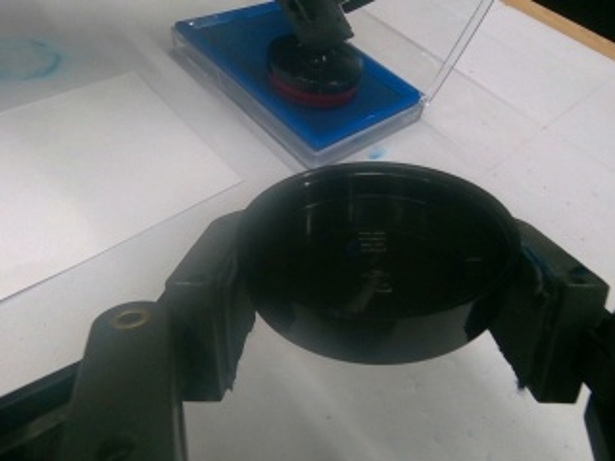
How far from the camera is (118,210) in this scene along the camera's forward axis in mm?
182

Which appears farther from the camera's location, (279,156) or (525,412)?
(279,156)

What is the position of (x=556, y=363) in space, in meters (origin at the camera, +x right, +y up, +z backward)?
(0.045, -0.024, -0.072)

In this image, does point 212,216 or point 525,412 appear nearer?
point 525,412

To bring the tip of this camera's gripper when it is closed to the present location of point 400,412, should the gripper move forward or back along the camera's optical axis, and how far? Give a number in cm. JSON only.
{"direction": "forward", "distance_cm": 3.0}

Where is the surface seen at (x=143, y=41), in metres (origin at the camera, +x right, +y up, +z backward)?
(-0.102, 0.119, -0.267)

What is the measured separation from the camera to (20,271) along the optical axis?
16.0 centimetres

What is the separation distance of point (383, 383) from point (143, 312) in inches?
4.04

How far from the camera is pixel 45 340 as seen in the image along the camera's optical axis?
14.5 centimetres

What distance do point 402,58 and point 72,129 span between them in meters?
0.214

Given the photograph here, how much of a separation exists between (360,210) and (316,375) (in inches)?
2.56

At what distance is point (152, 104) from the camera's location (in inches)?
9.02

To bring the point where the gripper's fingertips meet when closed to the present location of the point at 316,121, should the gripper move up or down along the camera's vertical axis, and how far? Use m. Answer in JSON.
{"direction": "up", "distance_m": 0.062}

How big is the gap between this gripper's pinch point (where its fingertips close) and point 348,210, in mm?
14

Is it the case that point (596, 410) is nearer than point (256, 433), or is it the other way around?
point (596, 410)

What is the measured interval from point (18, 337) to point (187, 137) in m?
0.115

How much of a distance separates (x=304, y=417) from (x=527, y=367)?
0.269 ft

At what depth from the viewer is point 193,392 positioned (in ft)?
0.248

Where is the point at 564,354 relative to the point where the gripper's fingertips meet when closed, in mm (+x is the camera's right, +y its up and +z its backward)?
(30, -16, 40)

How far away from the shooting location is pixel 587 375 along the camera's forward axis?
0.227 feet

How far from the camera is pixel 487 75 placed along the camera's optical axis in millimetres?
295

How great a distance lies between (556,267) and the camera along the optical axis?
7.4 centimetres

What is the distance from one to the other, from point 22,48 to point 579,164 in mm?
333

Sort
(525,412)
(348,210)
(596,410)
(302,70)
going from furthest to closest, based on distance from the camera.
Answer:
(302,70)
(525,412)
(348,210)
(596,410)

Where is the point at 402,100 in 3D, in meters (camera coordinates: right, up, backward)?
(0.054, 0.073, -0.232)

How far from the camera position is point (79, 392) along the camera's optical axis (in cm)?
5.5

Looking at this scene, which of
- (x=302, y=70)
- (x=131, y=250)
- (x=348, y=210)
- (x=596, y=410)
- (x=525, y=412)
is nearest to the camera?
(x=596, y=410)
